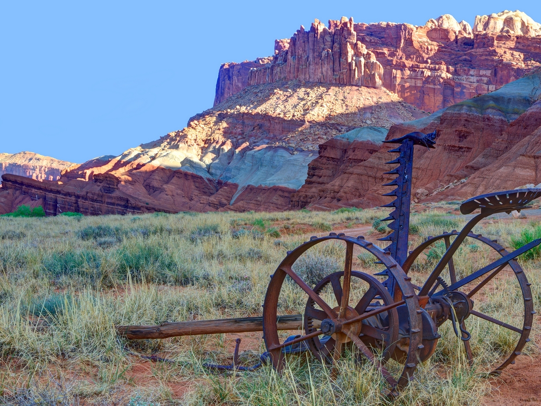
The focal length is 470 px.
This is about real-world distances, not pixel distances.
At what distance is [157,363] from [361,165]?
48819 mm

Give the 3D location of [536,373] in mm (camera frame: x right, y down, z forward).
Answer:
(2235, 1429, 3816)

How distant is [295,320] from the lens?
397cm

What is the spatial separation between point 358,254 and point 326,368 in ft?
22.0

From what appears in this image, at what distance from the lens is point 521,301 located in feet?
18.1

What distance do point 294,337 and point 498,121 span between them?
151 ft

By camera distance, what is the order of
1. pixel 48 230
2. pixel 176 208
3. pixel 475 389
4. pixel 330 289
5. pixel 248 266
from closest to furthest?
1. pixel 475 389
2. pixel 330 289
3. pixel 248 266
4. pixel 48 230
5. pixel 176 208

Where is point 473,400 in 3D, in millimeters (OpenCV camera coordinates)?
(1399, 1360, 3145)

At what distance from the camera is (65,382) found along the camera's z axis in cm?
354

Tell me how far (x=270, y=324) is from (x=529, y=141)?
37.0 meters

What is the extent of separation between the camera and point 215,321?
407 centimetres

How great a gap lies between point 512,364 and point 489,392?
775 millimetres

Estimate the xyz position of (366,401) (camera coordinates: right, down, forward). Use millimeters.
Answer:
(623, 1286, 2988)

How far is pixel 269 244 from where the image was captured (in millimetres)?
10776

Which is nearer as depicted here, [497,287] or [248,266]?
[497,287]

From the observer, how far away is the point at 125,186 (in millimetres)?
69266

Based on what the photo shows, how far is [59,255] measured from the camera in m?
8.31

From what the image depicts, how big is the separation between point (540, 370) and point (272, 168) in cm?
6923

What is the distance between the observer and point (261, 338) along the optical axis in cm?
510

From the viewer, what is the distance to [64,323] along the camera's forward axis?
4631 mm

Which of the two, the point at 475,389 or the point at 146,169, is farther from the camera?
the point at 146,169

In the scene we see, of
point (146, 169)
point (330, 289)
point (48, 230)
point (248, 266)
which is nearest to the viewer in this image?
point (330, 289)

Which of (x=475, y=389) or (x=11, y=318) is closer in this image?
(x=475, y=389)
